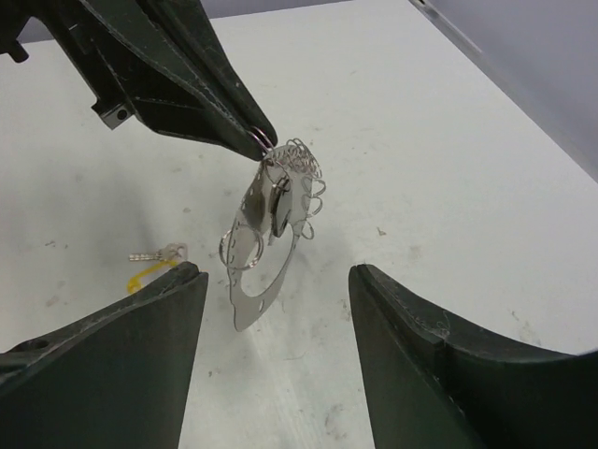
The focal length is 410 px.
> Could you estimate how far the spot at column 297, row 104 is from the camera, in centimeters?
Around 52.4 centimeters
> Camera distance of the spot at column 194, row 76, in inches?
Around 7.3 inches
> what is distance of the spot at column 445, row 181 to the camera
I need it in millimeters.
Around 467 millimeters
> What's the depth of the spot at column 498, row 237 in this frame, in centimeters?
Around 42.6 centimeters
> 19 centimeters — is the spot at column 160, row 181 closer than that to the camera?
No
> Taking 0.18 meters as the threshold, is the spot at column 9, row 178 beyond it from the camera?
Yes
